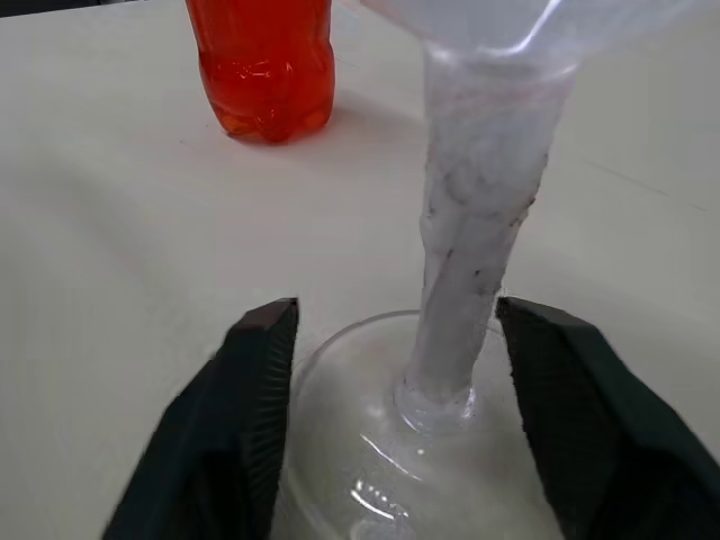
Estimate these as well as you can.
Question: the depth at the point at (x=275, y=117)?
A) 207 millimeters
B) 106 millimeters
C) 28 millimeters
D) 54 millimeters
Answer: A

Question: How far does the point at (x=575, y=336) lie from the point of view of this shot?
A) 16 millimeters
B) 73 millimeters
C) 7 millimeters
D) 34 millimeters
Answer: B

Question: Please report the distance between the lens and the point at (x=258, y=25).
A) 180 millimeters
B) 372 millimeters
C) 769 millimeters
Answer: A

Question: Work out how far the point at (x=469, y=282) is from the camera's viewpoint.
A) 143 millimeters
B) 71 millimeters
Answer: B

